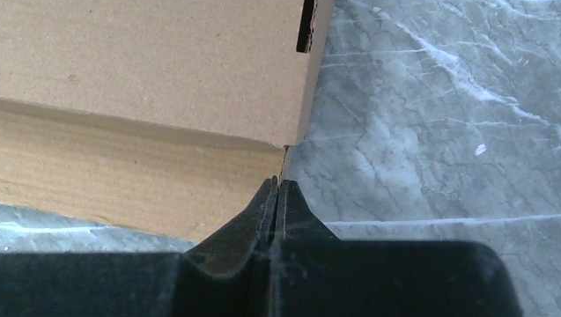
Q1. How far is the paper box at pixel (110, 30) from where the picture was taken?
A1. Somewhere near 0.124 metres.

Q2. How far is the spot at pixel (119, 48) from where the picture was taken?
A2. Somewhere near 0.124 metres.

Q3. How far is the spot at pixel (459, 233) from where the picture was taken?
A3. Somewhere near 0.179 metres.

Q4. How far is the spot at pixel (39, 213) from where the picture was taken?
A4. Somewhere near 0.202 metres.

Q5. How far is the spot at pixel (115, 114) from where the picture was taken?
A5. Somewhere near 0.126 metres.

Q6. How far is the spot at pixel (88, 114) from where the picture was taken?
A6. Somewhere near 0.127 metres.

